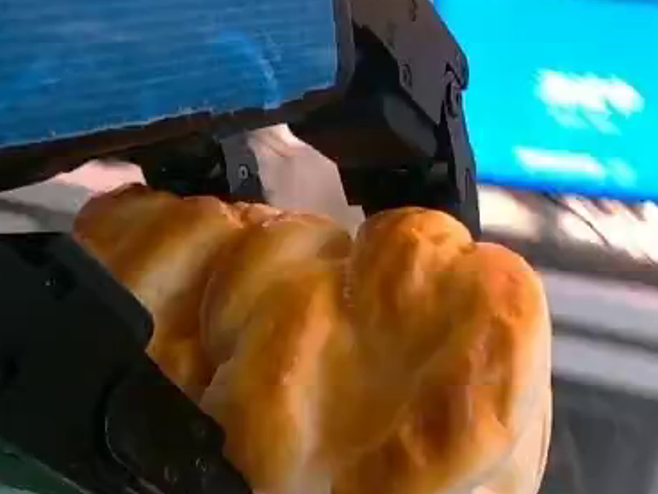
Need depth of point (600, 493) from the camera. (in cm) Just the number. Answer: 129.1
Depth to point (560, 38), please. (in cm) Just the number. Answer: 114.5
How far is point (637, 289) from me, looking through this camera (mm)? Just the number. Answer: 1077
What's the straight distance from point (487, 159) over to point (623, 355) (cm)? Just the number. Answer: 38.9
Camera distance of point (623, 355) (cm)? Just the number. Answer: 103.1
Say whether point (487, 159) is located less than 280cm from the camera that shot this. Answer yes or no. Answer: yes
